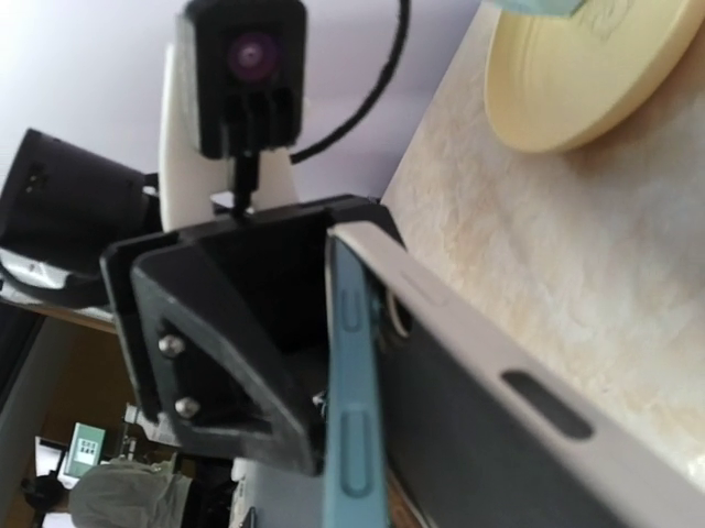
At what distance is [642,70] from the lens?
21.6 centimetres

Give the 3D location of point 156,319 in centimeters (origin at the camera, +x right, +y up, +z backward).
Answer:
(-5.4, -1.6, -15.6)

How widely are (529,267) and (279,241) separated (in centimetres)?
18.3

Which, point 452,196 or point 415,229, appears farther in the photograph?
point 415,229

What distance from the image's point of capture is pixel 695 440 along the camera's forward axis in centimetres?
17.6

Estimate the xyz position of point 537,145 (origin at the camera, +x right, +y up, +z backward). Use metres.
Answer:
(0.102, 0.064, -0.291)

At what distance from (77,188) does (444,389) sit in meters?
0.187

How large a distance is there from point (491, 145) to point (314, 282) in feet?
0.846

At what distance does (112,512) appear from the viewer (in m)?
2.509

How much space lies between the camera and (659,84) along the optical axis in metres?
0.225

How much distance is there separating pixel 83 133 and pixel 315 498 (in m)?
0.480

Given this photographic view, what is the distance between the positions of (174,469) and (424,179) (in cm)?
292.9

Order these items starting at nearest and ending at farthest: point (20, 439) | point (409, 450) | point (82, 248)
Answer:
point (409, 450), point (82, 248), point (20, 439)

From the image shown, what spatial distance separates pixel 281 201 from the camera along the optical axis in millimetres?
206

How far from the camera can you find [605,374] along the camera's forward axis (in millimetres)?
231

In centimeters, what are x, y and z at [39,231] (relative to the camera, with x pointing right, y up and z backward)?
(-12.5, 1.3, -21.1)

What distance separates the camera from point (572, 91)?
0.995 ft

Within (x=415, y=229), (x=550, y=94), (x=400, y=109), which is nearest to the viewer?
(x=550, y=94)

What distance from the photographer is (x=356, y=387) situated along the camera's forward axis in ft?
0.308

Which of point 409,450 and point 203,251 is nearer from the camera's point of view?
point 409,450

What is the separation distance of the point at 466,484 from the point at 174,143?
13.9cm

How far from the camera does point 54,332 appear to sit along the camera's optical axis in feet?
13.936
